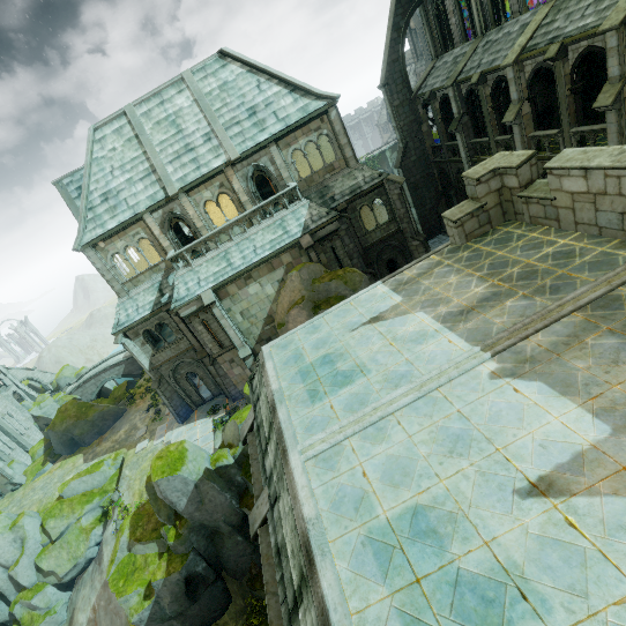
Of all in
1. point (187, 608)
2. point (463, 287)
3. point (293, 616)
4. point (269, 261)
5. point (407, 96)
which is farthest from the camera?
point (407, 96)

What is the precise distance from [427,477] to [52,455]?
41.3m

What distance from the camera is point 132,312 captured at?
2453cm

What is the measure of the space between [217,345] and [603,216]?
819 inches

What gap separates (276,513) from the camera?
7817mm

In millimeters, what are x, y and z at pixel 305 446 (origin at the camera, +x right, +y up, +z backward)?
(-163, -2721, -7386)

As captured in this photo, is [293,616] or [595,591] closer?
[595,591]

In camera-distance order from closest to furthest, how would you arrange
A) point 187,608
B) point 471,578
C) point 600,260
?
point 471,578 → point 600,260 → point 187,608

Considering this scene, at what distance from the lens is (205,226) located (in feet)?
80.6

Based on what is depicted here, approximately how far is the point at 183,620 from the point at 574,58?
3264 cm

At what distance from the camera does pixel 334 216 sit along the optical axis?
75.3 feet

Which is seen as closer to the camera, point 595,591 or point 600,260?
point 595,591

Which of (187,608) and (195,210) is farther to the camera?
(195,210)

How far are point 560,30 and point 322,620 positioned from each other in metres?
26.2

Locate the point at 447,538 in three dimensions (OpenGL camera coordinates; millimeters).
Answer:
(1796, -3030, -4876)

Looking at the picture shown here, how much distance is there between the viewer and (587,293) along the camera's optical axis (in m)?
7.60

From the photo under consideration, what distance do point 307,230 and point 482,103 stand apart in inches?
576

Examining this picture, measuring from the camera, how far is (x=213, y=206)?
36.0m

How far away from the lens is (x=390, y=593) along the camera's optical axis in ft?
15.1

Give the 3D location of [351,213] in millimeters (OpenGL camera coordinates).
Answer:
(2580, 6758, -25709)

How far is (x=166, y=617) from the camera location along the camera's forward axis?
52.5 ft

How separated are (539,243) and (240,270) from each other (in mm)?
16421

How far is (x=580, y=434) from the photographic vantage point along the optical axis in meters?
5.31
